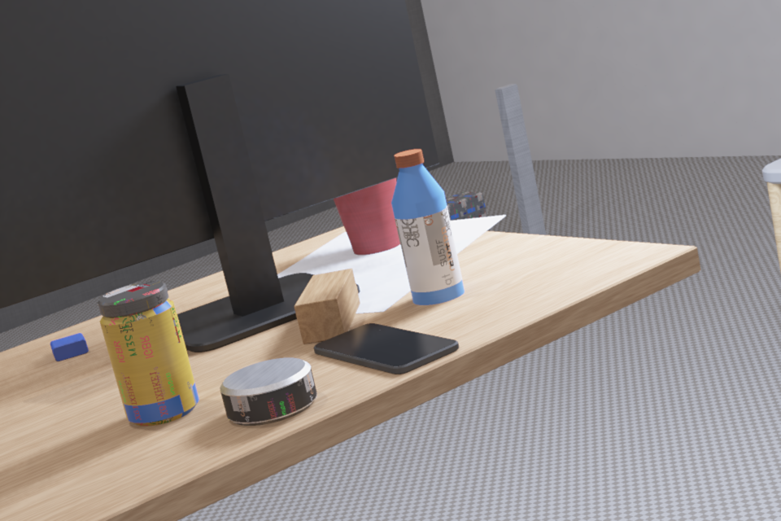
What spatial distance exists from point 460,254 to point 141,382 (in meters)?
0.525

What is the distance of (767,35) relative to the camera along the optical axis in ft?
15.456

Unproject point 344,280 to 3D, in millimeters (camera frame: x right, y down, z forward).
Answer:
(-50, 22, 1457)

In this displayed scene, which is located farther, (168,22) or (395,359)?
(168,22)

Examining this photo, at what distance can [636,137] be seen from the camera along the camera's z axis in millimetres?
5297

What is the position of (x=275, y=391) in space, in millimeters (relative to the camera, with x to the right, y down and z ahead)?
(-102, 115, 1183)

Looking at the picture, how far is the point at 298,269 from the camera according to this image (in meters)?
1.751

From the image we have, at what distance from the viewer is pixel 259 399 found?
1183 mm

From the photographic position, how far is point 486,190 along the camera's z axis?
5.345 meters

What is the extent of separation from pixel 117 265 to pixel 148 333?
0.266m

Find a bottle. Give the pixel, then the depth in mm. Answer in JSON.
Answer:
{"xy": [425, 233], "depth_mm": 1431}

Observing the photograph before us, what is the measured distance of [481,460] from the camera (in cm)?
272.4

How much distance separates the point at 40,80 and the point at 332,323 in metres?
0.401

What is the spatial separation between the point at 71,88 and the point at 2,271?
20.8 centimetres

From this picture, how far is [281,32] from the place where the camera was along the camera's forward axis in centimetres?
155.8

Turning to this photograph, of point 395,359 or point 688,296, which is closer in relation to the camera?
point 395,359

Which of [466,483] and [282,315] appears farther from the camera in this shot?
[466,483]

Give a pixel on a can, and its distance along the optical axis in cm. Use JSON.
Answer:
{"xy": [268, 391], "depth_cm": 118.2}

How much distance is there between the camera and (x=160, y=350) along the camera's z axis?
1239mm
